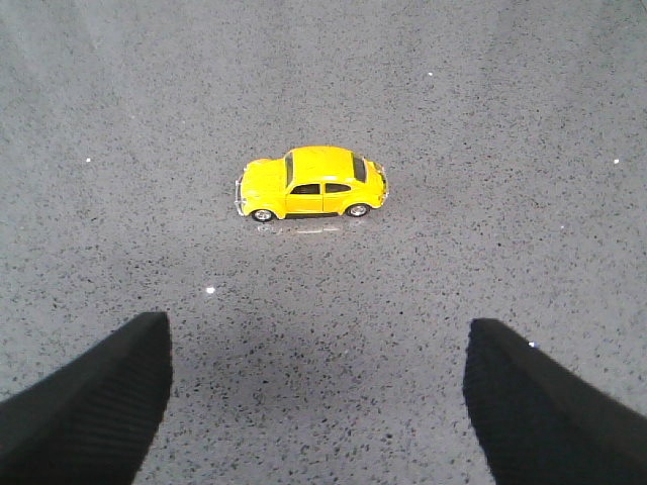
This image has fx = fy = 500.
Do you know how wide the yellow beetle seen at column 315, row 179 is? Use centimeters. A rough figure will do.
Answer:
5
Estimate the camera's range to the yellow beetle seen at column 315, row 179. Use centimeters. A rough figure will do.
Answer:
34
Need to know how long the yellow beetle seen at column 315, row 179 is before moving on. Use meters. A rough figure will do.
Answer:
0.11
